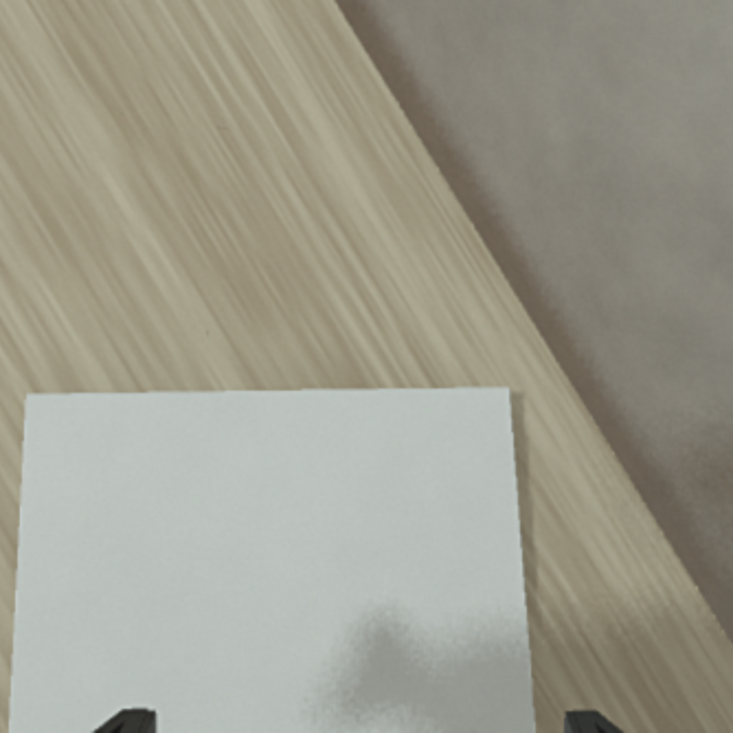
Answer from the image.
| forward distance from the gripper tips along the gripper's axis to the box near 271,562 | 10.6 centimetres. |
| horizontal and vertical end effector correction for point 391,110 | 1.0 centimetres to the right / 12.4 centimetres up. |
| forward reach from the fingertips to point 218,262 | 16.1 centimetres. |
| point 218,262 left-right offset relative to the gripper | 5.6 centimetres to the left. |
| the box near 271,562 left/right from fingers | 3.1 centimetres to the left. |
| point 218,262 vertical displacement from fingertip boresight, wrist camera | 6.6 centimetres up. |
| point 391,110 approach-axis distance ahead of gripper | 20.6 centimetres. |
